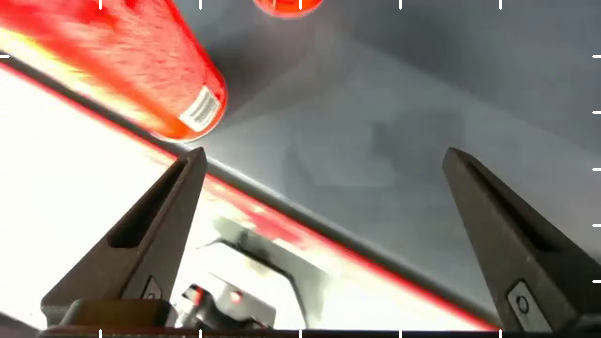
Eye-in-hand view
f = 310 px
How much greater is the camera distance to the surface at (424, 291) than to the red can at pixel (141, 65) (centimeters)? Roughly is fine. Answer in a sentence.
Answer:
The range offset of the surface at (424, 291) beyond the red can at pixel (141, 65) is 8 cm.
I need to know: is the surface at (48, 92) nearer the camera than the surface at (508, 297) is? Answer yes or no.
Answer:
no
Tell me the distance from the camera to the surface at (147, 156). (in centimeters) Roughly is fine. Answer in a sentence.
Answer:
The distance from the camera to the surface at (147, 156) is 24 cm.
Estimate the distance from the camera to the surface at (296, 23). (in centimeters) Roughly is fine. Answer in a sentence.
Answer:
The camera is separated from the surface at (296, 23) by 25 cm.
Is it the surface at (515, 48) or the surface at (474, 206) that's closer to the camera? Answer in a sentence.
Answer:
From the camera's viewpoint, the closer of the surface at (515, 48) and the surface at (474, 206) is the surface at (474, 206).
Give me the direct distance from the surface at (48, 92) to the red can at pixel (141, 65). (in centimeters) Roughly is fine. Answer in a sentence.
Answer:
The segment joining the surface at (48, 92) and the red can at pixel (141, 65) has a length of 17 cm.
